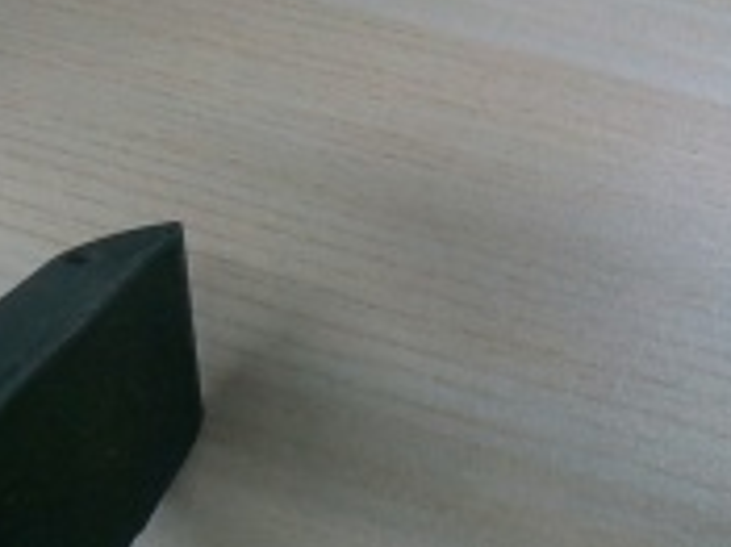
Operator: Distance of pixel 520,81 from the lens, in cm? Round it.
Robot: 12 centimeters.
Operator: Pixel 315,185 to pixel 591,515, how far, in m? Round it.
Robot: 0.05 meters.
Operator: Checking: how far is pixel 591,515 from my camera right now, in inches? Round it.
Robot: 4 inches.
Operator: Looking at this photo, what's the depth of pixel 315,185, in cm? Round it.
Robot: 12 centimeters.
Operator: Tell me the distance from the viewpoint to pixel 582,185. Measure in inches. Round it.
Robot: 5 inches.
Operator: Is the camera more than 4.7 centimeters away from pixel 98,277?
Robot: Yes.
